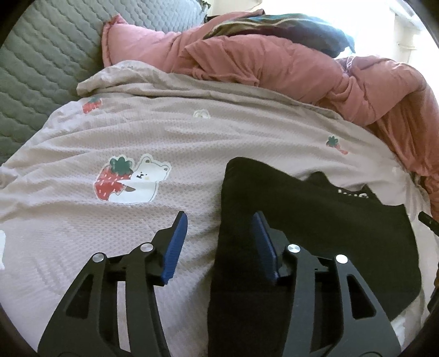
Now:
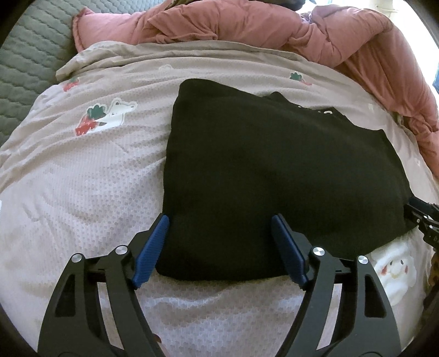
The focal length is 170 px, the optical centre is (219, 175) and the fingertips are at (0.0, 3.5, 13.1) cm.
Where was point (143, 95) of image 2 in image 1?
[179, 156]
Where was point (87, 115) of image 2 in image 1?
[109, 166]
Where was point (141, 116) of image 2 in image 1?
[178, 191]
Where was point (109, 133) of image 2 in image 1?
[140, 209]
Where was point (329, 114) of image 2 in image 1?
[363, 198]
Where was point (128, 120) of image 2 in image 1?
[162, 193]
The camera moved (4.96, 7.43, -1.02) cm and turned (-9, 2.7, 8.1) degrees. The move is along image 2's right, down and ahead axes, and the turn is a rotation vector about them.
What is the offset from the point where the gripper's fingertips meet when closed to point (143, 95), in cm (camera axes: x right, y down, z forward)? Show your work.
Same point in image 1: (179, 156)
Lens distortion: too large to triangulate
Estimated depth ≈ 22.5 cm
Right of the camera ≈ -11.9 cm
Down from the camera ≈ -12.6 cm
Offset = (right, down, depth) − fingertips = (-11.9, -12.6, 22.5) − (0.0, 3.5, 13.1) = (-11.9, -16.1, 9.4) cm
If I closed now, would that point be between the fingertips? no
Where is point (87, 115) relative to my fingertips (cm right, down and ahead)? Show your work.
Same point in image 1: (109, 166)
Lens distortion: too large to triangulate
Estimated depth ≈ 19.0 cm
Right of the camera ≈ -20.4 cm
Down from the camera ≈ -9.3 cm
Offset = (right, down, depth) − fingertips = (-20.4, -9.3, 19.0) − (0.0, 3.5, 13.1) = (-20.4, -12.8, 5.9) cm
If I closed now, would that point be between the fingertips? no
